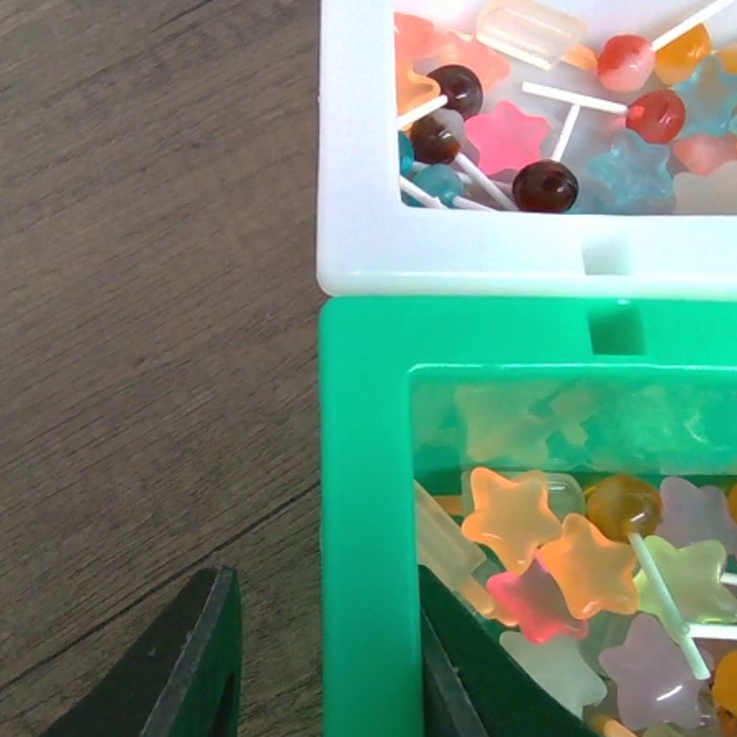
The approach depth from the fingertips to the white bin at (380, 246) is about 0.7 cm.
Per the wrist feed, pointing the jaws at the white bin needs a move up.
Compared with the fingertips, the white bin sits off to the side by 0.8 cm right.
